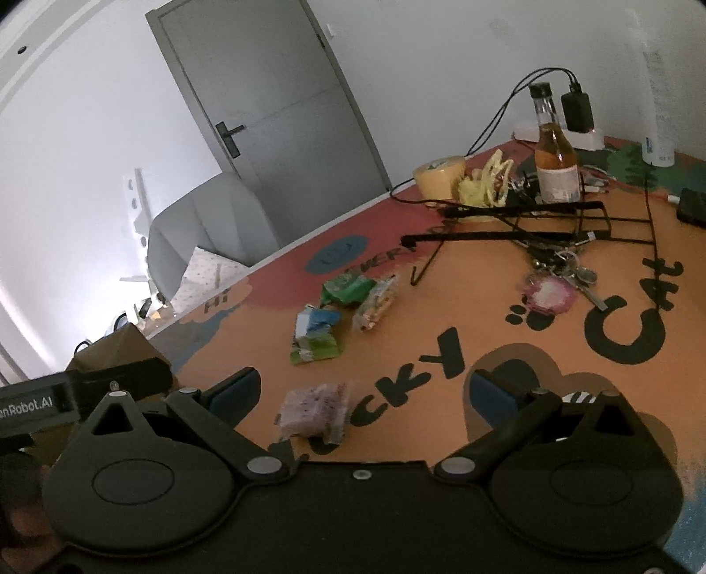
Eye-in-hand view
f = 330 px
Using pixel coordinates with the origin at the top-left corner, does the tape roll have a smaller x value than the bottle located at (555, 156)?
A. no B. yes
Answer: B
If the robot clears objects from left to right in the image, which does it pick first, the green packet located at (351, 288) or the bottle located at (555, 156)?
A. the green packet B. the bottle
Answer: A
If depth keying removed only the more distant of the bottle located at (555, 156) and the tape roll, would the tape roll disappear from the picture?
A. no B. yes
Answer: B
